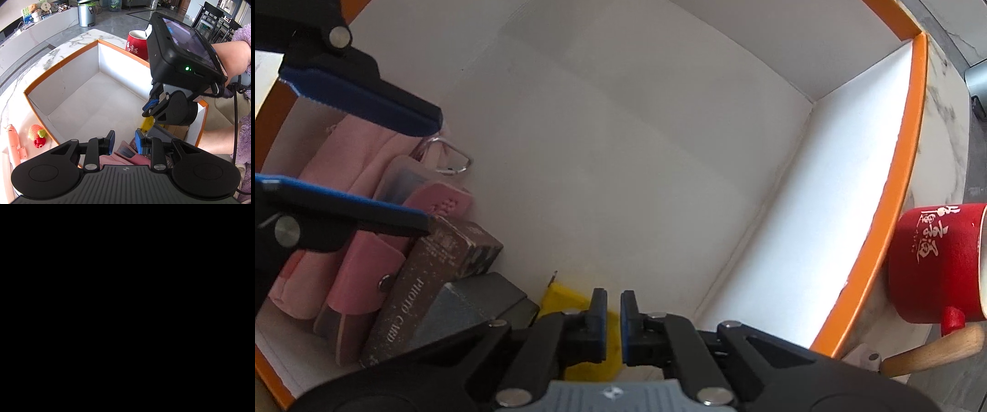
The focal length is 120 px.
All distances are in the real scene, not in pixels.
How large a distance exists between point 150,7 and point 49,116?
3724mm

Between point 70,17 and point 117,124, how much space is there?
1.812m

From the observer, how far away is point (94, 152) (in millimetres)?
76

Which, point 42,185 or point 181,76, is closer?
point 42,185

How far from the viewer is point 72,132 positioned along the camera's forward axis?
0.236 meters

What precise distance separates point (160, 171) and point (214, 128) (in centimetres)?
35.3

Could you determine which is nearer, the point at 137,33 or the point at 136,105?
the point at 136,105

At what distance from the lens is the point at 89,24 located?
1.325 m

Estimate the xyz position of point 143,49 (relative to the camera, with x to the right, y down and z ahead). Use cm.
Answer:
(5.4, -17.1, 32.8)

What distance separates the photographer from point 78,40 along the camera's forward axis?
0.431m

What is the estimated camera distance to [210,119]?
306 mm

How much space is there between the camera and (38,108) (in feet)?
0.668

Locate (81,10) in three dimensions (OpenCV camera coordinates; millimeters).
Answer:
(-602, -1284, 1108)

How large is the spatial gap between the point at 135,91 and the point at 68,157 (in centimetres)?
24.3

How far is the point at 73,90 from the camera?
0.930 feet

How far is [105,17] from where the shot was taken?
161.9 centimetres

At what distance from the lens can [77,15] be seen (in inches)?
50.06

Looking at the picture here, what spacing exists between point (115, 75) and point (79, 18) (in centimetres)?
164.2

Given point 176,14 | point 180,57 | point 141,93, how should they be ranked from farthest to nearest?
point 176,14 → point 141,93 → point 180,57

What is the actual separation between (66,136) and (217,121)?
1.466 ft

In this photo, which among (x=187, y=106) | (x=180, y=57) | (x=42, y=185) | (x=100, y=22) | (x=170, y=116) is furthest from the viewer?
(x=100, y=22)

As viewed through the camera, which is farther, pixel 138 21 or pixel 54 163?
pixel 138 21

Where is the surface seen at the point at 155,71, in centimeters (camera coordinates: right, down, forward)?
(2.2, -2.5, 8.3)
